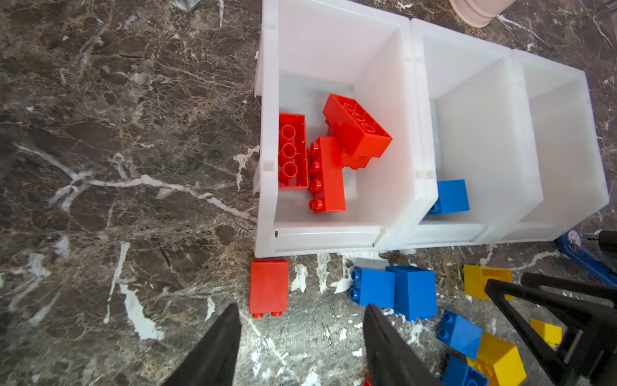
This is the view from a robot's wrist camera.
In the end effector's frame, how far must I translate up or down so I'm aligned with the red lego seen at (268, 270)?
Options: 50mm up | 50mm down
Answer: 50mm down
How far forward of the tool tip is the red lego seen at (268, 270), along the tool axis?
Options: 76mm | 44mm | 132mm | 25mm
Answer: 76mm
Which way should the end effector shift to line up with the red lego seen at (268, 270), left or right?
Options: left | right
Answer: left
